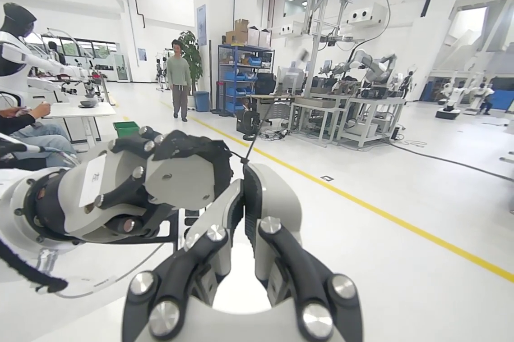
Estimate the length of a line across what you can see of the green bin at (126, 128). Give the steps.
True size ≈ 23.5 cm
Edge pixels: (116, 130), (137, 125)
Apparent size = √((137 - 116)² + (130 - 125)²) = 22 px
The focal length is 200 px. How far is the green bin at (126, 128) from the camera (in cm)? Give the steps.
Depth = focal length × true size / apparent size = 200 × 23.5 / 22 = 213.6 cm
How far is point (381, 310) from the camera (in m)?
1.102
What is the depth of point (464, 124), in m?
5.245
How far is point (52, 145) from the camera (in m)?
1.591
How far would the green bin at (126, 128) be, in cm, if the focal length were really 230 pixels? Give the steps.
Depth = focal length × true size / apparent size = 230 × 23.5 / 22 = 245.7 cm
